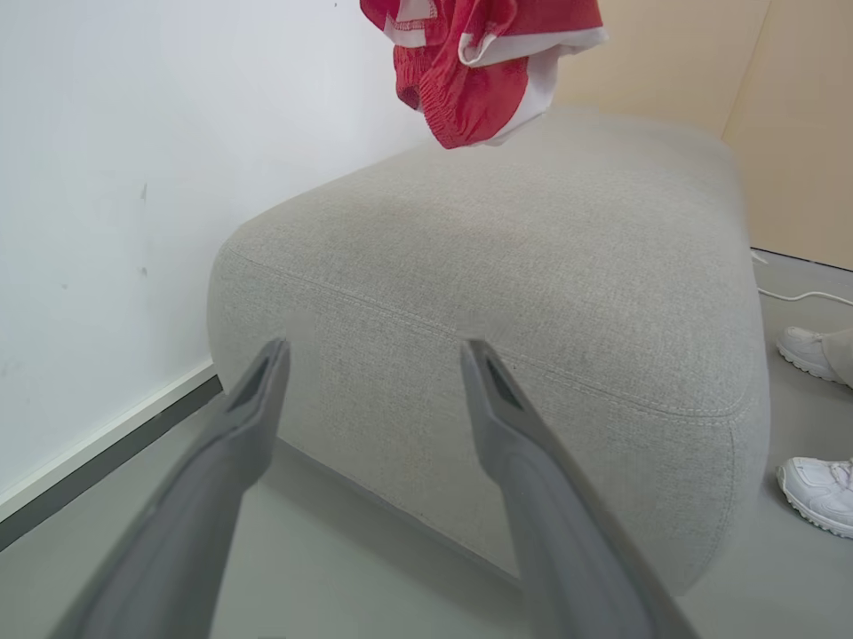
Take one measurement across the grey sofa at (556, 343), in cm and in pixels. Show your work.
Physical span ≈ 53.0 cm
Edges: (207, 302), (767, 368)
Apparent span = √((767 - 207)² + (368 - 302)²) = 564 px
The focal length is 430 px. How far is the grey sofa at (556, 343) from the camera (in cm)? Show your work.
Distance from the camera = focal length · physical span / apparent span = 430 · 53.0 / 564 = 40.4 cm
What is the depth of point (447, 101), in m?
0.316
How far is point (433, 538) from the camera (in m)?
0.487
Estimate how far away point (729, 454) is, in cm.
29.2
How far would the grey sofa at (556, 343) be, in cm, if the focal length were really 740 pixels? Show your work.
Distance from the camera = focal length · physical span / apparent span = 740 · 53.0 / 564 = 69.5 cm
